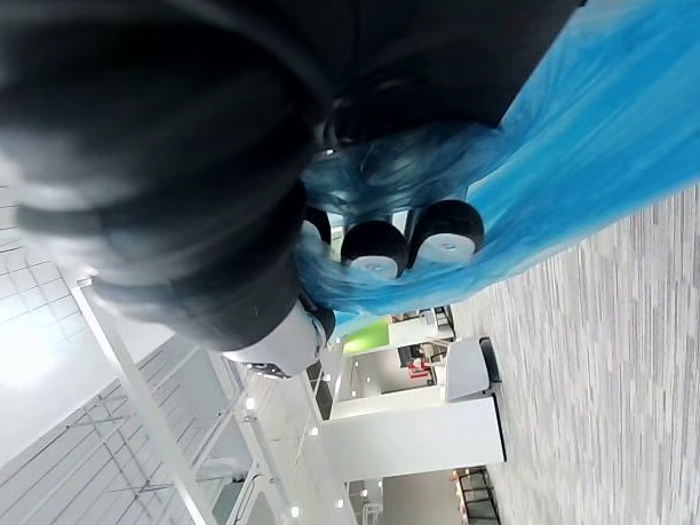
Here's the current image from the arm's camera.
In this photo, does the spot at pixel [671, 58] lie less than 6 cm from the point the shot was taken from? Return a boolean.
false
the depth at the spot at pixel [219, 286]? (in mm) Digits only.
66
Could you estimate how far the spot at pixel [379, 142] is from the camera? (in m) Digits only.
0.081
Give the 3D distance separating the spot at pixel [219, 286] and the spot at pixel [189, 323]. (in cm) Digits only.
1.6
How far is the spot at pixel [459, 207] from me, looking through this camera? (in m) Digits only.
0.103
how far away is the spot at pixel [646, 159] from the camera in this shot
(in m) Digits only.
0.149
